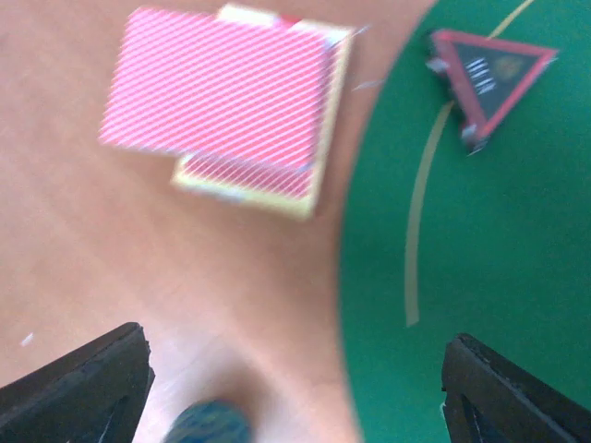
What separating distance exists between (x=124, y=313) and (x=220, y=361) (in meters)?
0.052

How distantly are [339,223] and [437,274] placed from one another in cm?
5.4

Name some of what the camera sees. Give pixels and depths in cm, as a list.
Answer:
- red-backed playing cards [222, 106]: 15.4 cm
- blurred poker chip [208, 426]: 14.9 cm
- counter [92, 258]: 17.7 cm

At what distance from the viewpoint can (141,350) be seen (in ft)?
0.291

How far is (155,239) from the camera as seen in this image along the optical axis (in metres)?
0.178

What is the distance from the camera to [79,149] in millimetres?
183

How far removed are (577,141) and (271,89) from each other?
162mm

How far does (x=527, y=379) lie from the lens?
0.067 meters

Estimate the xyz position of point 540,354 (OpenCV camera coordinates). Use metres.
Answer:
(0.118, 0.065, 0.173)

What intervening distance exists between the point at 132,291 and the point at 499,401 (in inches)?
6.27

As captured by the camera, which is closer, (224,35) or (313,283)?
(224,35)

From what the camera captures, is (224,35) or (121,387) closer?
(121,387)

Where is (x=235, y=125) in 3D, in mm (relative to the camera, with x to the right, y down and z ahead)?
(-26, -40, 153)

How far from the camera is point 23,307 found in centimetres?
17.3

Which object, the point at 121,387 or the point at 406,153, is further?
the point at 406,153

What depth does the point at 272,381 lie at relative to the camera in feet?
0.560

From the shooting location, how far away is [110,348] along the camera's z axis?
7.4 cm

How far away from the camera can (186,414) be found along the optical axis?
0.160m
